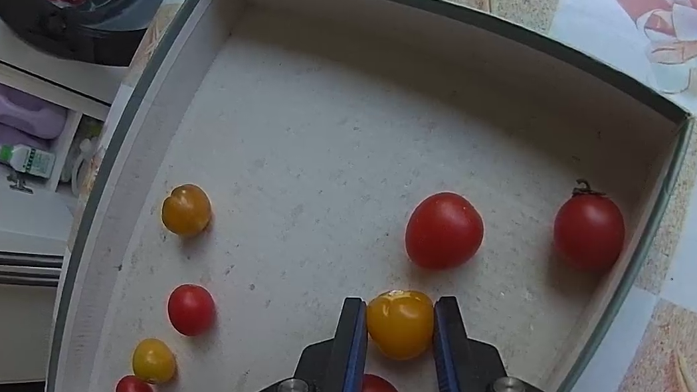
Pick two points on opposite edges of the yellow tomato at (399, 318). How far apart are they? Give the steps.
Actual size ≈ 2.1 cm
Opposite edges: (399, 290), (399, 361)
Size in pixels = 361 - 290 = 71 px
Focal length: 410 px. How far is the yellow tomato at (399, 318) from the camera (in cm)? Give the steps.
Distance = focal length × actual size / size in pixels = 410 × 2.1 / 71 = 12.1 cm
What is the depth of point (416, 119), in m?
0.14
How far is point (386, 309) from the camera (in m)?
0.12
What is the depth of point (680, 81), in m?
0.12
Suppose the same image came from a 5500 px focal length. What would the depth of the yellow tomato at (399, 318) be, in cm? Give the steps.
Distance = focal length × actual size / size in pixels = 5500 × 2.1 / 71 = 162.7 cm
